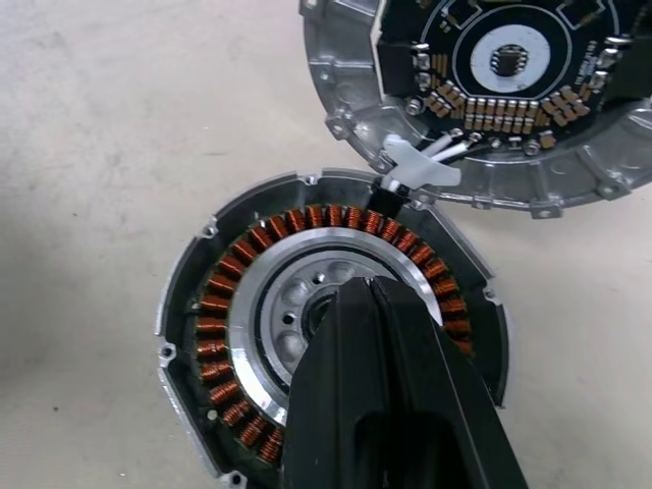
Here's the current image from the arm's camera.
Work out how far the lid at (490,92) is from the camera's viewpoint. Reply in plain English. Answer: 9.7 centimeters, roughly.
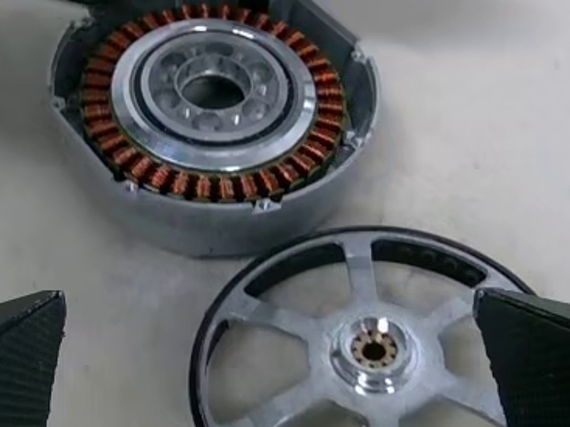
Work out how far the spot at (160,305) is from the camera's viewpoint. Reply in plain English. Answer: 16.2 centimeters, roughly.
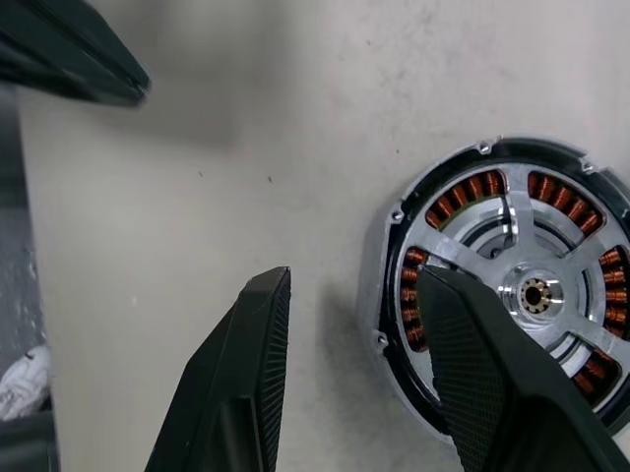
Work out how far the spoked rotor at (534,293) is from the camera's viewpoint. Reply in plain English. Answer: 12.1 centimeters, roughly.
